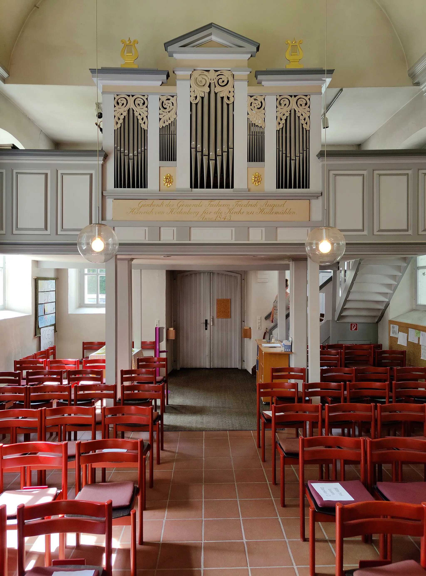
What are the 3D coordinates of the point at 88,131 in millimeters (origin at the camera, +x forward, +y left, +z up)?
(9250, 2735, 3458)

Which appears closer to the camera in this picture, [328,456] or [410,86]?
[328,456]

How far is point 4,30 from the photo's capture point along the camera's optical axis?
21.7 ft

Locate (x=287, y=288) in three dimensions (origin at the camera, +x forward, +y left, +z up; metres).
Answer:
(13.00, -2.32, -0.01)

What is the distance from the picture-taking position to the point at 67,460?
3891 millimetres

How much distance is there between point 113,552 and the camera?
3.35m

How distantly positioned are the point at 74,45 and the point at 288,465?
23.9ft

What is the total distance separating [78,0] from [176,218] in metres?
4.16

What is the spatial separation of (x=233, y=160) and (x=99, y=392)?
384cm

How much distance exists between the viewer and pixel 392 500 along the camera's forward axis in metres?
3.02

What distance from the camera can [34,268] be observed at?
947 centimetres

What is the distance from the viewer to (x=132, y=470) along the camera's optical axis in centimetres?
496

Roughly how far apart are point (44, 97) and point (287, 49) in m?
4.33

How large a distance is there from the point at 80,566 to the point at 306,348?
6043 mm

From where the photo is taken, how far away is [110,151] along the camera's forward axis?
6234 mm

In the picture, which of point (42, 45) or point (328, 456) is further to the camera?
point (42, 45)

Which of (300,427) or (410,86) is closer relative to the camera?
(300,427)

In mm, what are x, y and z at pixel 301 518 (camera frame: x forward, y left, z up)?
(3447, -725, -1894)

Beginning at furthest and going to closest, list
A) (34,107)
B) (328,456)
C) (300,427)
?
(34,107) → (300,427) → (328,456)

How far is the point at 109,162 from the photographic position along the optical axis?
625 cm

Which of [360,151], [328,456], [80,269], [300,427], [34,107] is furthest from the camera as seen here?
[80,269]

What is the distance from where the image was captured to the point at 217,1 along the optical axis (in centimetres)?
693

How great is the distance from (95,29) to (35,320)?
6.11 metres
